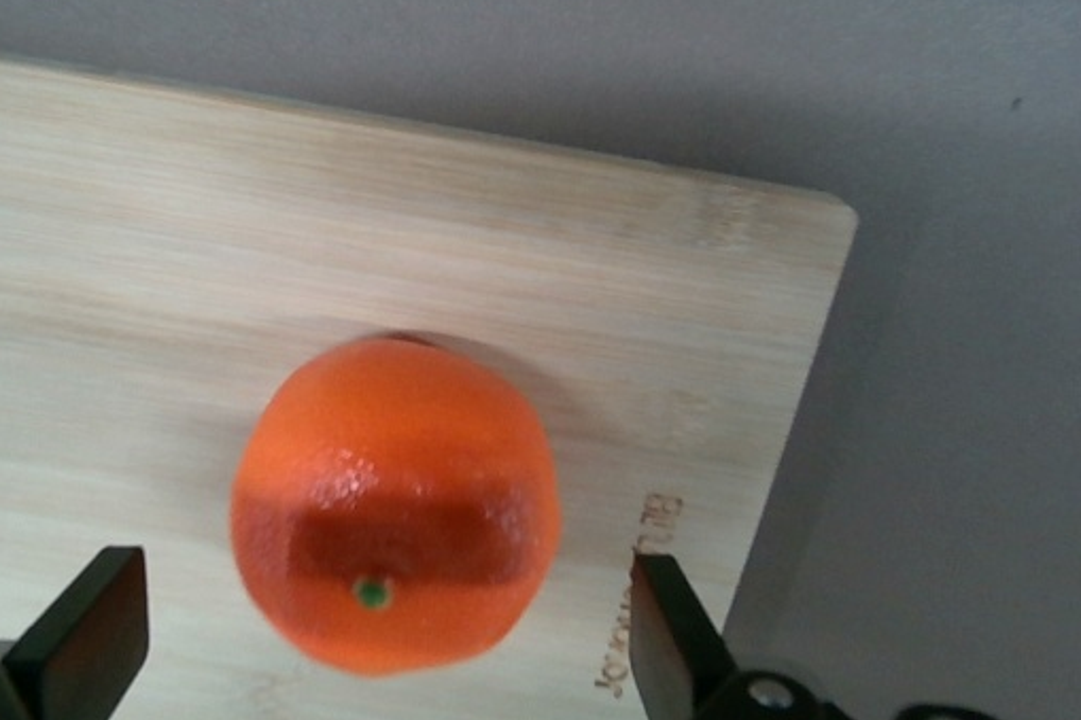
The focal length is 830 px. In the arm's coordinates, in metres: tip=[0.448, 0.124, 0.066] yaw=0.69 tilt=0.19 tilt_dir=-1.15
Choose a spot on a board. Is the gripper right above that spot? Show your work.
Board: pixel (75, 272)
Where the gripper would land: (393, 579)
Offset right in the picture ≈ -0.085 m
Offset up in the picture ≈ 0.053 m
Picture right, in the arm's axes = (cos(yaw), sin(yaw)) = (cos(0.69), sin(0.69)) = (0.771, 0.637)
Picture up, in the arm's axes = (-sin(yaw), cos(yaw)) = (-0.637, 0.771)
Move = offset right * picture right + offset up * picture up = -0.085 * (0.771, 0.637) + 0.053 * (-0.637, 0.771) = (-0.099, -0.013) m
Target = tip + move = (0.448, 0.124) + (-0.099, -0.013) = (0.349, 0.111) m
Distance to move = sqrt((-0.099)^2 + (-0.013)^2) = 0.100 m
Lined up (within 0.02 m)? 0.100 >= 0.02, so no
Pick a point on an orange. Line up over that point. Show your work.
Orange: pixel (396, 489)
Where the gripper would land: (393, 579)
Offset right in the picture ≈ 0.002 m
Offset up in the picture ≈ 0.019 m
Picture right, in the arm's axes = (cos(yaw), sin(yaw)) = (cos(0.69), sin(0.69)) = (0.771, 0.637)
Picture up, in the arm's axes = (-sin(yaw), cos(yaw)) = (-0.637, 0.771)
Move = offset right * picture right + offset up * picture up = 0.002 * (0.771, 0.637) + 0.019 * (-0.637, 0.771) = (-0.011, 0.016) m
Target = tip + move = (0.448, 0.124) + (-0.011, 0.016) = (0.437, 0.140) m
Distance to move = sqrt((-0.011)^2 + 0.016^2) = 0.019 m
Already lined up (within 0.02 m)? 0.019 < 0.02, so yes
